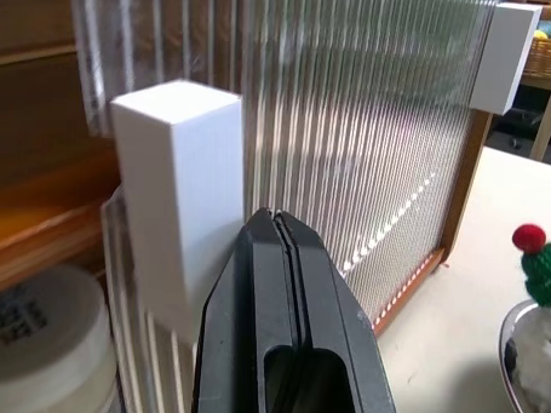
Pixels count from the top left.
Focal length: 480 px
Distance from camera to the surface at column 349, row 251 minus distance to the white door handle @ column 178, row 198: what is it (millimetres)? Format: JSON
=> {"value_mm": 123}
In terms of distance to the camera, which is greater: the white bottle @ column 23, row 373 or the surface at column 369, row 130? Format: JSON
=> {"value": "surface at column 369, row 130"}
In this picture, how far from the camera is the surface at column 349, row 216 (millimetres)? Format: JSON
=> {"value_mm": 191}
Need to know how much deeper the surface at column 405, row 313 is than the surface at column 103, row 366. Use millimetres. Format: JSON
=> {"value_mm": 168}
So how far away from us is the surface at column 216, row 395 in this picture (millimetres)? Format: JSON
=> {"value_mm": 63}
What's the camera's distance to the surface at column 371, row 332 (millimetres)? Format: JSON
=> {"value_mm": 75}
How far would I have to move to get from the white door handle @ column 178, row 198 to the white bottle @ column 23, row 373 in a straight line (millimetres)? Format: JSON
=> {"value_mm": 102}
